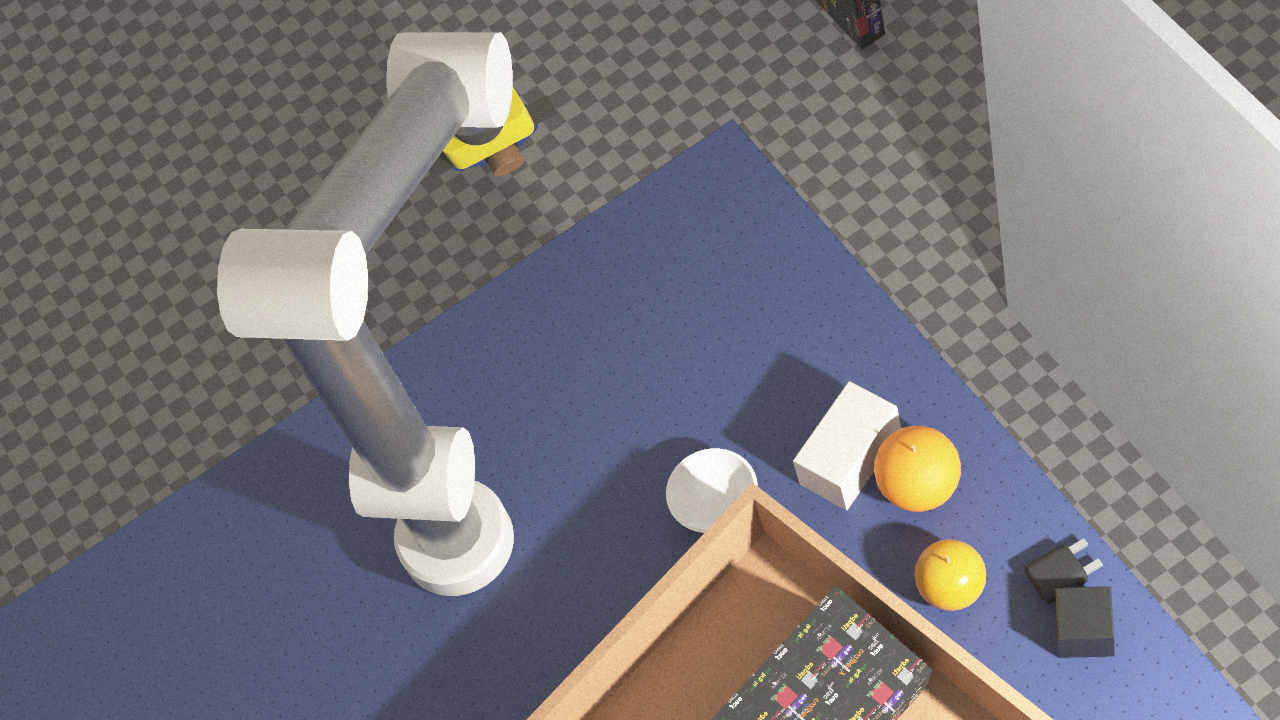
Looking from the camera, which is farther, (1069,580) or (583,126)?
(583,126)

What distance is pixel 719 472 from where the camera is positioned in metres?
2.06

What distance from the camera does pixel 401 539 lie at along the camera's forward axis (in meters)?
2.05

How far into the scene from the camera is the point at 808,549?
1.95 metres

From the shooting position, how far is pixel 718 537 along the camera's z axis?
76.96 inches

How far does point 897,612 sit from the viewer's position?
1890 millimetres

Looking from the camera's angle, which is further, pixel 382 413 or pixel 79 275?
pixel 79 275

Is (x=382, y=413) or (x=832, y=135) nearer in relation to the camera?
(x=382, y=413)

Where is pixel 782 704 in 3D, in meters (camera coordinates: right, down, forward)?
(0.115, 0.279, 1.866)

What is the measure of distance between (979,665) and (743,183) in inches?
22.36

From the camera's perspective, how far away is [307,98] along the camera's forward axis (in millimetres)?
3287

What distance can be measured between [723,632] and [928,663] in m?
0.18

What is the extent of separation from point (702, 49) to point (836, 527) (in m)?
1.32

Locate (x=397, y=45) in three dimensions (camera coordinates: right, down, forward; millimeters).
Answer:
(-200, -260, 1906)

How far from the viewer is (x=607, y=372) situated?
213.3 centimetres

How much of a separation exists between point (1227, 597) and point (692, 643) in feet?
3.11

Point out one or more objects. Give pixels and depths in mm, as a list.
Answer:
- bowl [707, 486]: 2055 mm
- box [846, 445]: 1996 mm

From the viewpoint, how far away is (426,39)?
190.7 cm
